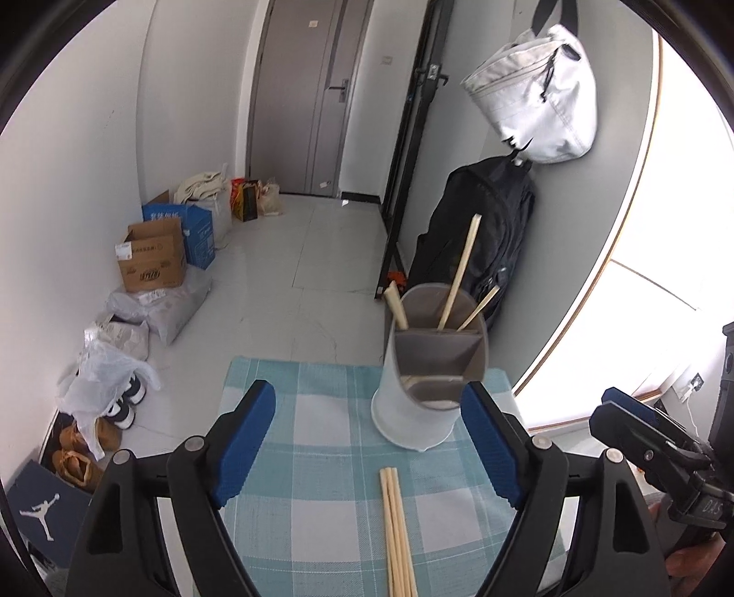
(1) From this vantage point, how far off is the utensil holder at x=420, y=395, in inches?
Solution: I'd say 11.0 inches.
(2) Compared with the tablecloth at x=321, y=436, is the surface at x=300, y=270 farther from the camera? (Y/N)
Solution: Y
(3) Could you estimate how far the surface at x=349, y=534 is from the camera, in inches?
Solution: 9.2 inches or so.
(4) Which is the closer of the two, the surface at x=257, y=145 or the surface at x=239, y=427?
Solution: The surface at x=239, y=427, I think.
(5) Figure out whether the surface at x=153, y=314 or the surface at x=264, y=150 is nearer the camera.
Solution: It's the surface at x=153, y=314.
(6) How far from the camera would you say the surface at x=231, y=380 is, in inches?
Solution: It's roughly 14.0 inches from the lens.
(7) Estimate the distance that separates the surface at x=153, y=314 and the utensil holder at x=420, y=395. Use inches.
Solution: They're about 38.0 inches apart.
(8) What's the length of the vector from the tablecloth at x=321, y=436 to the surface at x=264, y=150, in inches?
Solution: It comes to 96.4 inches.
